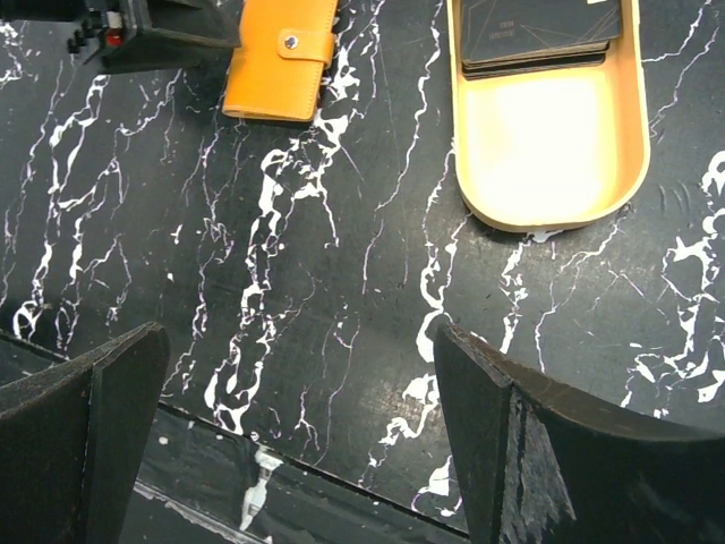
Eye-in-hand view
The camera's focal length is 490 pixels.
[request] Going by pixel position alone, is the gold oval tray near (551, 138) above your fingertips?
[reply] Yes.
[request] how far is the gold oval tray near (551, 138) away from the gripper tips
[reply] Looks like 24.9cm.
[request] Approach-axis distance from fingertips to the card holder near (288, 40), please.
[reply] 27.5cm from the fingertips.
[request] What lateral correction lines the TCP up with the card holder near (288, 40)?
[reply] Best guess: 1.4cm to the left.
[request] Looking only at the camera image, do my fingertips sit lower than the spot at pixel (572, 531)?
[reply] No.
